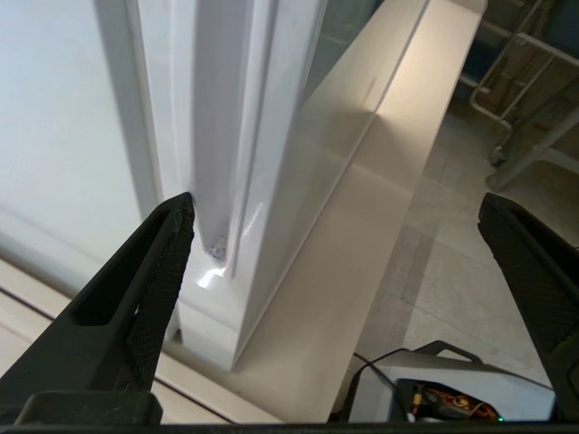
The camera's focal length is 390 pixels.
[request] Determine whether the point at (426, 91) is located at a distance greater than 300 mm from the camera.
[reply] Yes.
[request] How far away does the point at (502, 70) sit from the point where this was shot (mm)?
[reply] 1816 mm.
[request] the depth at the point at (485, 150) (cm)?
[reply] 201.3 cm.
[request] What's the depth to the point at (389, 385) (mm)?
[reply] 1004 mm.
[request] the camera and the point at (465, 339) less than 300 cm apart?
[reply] Yes.
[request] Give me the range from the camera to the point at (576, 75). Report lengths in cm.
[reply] 164.0 cm.
